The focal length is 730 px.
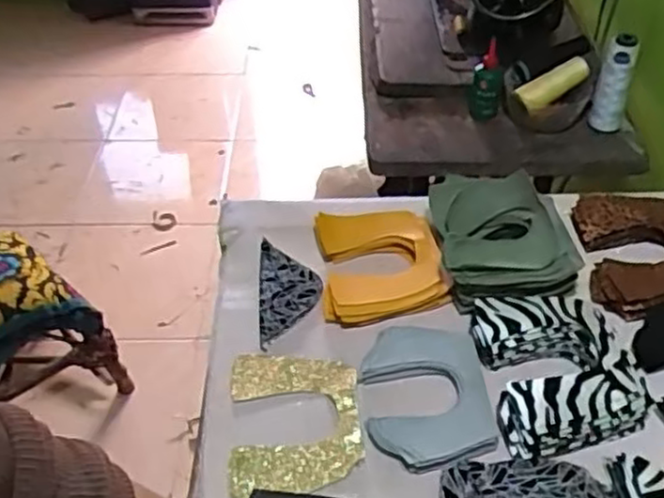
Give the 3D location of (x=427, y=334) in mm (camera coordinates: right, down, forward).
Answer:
(98, 87, 747)

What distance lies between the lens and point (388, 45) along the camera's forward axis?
1.19 metres

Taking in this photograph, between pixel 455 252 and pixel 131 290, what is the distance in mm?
1173

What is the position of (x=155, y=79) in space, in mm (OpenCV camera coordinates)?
(-621, -596, 2551)

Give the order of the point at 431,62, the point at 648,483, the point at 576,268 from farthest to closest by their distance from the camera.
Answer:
the point at 431,62, the point at 576,268, the point at 648,483

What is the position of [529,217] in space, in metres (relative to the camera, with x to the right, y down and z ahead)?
(0.222, -0.035, 0.813)

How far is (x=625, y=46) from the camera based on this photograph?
38.42 inches

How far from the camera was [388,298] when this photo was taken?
0.78 m

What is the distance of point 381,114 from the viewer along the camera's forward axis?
108.8cm

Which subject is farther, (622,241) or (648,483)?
(622,241)

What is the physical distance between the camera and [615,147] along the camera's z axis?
1.00 m

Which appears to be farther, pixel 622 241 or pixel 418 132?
pixel 418 132

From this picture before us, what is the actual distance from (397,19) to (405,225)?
0.52 meters

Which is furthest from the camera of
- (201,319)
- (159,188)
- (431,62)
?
(159,188)

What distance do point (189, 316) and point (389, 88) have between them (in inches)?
33.11

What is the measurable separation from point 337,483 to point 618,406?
0.26 m

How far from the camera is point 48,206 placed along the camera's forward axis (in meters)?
2.03

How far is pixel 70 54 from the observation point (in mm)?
2626

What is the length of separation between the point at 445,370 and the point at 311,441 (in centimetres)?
14.9

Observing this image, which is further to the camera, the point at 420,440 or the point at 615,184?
the point at 615,184

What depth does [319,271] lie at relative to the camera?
33.08 inches

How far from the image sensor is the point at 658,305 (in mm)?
769

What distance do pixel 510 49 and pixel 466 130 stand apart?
12.8cm
